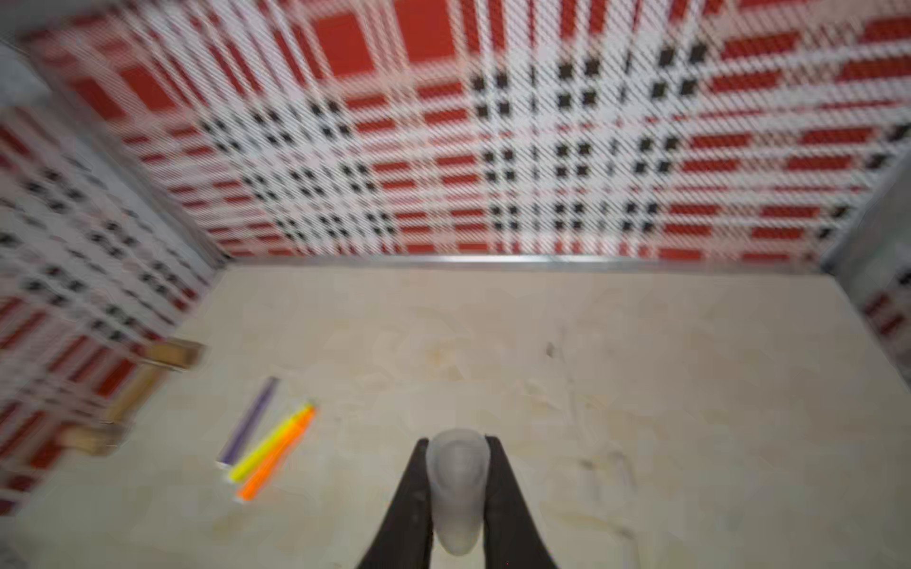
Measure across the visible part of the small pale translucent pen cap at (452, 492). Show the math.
Actual span ≈ 1.2 cm
Opposite edges: (431, 492), (485, 492)
Apparent span = 485 − 431 = 54 px
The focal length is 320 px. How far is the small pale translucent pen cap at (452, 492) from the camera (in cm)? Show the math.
Distance = focal length × actual span ÷ apparent span = 320 × 1.2 ÷ 54 = 7.1 cm
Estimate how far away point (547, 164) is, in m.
0.489
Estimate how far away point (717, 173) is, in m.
0.443
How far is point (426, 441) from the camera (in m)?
0.095
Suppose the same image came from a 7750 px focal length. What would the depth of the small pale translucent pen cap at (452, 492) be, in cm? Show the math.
Distance = focal length × actual span ÷ apparent span = 7750 × 1.2 ÷ 54 = 172.2 cm
